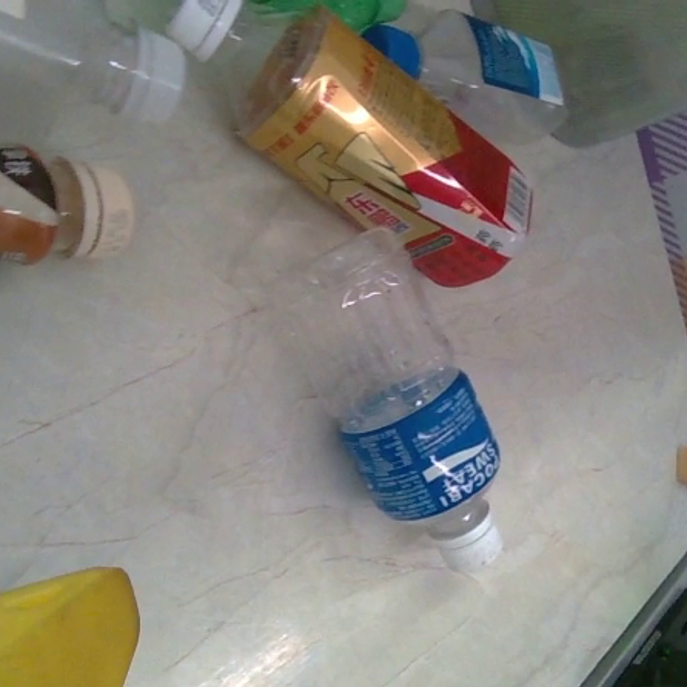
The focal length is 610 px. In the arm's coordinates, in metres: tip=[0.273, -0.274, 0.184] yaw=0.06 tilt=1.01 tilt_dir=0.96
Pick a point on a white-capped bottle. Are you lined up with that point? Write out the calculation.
White-capped bottle: pixel (415, 424)
Going straight down, the gripper lands at: (76, 569)
Offset right in the picture ≈ 0.104 m
Offset up in the picture ≈ 0.055 m
Picture right, in the arm's axes = (cos(yaw), sin(yaw)) = (cos(0.06), sin(0.06)) = (0.998, 0.060)
Picture up, in the arm's axes = (-sin(yaw), cos(yaw)) = (-0.060, 0.998)
Move = offset right × picture right + offset up × picture up = 0.104 × (0.998, 0.060) + 0.055 × (-0.060, 0.998) = (0.100, 0.061) m
Target = tip + move = (0.273, -0.274) + (0.100, 0.061) = (0.373, -0.213) m
Distance to move = √(0.100² + 0.061²) = 0.117 m
Lined up (within 0.02 m)? 0.117 ≥ 0.02, so no
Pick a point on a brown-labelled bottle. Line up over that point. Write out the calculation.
Brown-labelled bottle: pixel (6, 208)
Going straight down, the gripper lands at: (76, 569)
Offset right in the picture ≈ -0.044 m
Offset up in the picture ≈ 0.102 m
Picture right, in the arm's axes = (cos(yaw), sin(yaw)) = (cos(0.06), sin(0.06)) = (0.998, 0.060)
Picture up, in the arm's axes = (-sin(yaw), cos(yaw)) = (-0.060, 0.998)
Move = offset right × picture right + offset up × picture up = -0.044 × (0.998, 0.060) + 0.102 × (-0.060, 0.998) = (-0.050, 0.099) m
Target = tip + move = (0.273, -0.274) + (-0.050, 0.099) = (0.223, -0.175) m
Distance to move = √((-0.050)² + 0.099²) = 0.111 m
Lined up already (within 0.02 m)? 0.111 ≥ 0.02, so no
